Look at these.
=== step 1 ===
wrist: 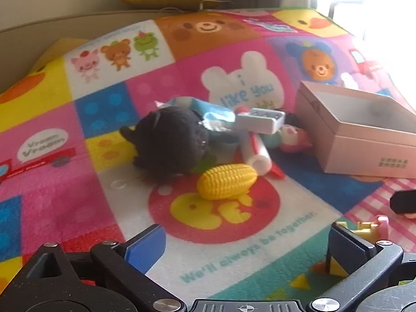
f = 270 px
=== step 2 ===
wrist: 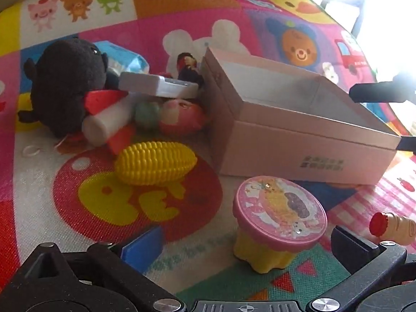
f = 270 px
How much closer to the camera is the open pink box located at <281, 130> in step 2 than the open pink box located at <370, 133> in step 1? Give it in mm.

84 millimeters.

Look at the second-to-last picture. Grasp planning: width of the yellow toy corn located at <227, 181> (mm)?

34 millimeters.

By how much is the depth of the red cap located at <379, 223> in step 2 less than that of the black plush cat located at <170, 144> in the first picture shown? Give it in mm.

38 millimeters.

